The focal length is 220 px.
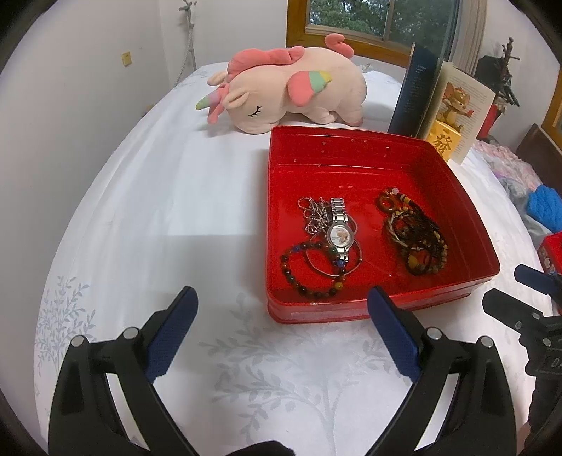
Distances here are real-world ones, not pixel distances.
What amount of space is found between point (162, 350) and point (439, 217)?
0.342m

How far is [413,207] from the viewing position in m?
0.256

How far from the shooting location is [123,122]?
0.949 meters

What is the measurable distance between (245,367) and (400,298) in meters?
0.144

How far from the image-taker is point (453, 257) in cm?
22.1

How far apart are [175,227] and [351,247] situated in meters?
0.216

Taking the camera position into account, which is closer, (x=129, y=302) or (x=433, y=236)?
(x=129, y=302)

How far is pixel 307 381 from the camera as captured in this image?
0.156 m

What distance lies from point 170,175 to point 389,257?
0.338m

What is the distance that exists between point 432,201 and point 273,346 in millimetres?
294

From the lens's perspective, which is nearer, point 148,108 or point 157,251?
point 157,251

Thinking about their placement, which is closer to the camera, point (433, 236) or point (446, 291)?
point (446, 291)

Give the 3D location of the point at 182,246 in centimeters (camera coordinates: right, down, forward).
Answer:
(-11.5, 2.1, 23.7)

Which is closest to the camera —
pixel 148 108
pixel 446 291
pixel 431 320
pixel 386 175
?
pixel 446 291

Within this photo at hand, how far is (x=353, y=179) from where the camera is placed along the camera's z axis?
30.5 centimetres

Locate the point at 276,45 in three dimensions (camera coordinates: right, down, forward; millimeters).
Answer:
(-40, -1403, 1227)

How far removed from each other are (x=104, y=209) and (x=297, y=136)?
0.332 metres

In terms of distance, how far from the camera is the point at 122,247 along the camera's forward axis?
235 millimetres

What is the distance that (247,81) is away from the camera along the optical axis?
27.6 cm

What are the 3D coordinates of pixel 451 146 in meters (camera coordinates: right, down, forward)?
(0.335, -0.164, 0.309)

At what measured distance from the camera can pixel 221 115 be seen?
0.425 m

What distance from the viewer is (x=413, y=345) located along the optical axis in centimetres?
6.1

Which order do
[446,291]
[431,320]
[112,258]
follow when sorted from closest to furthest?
[446,291]
[431,320]
[112,258]
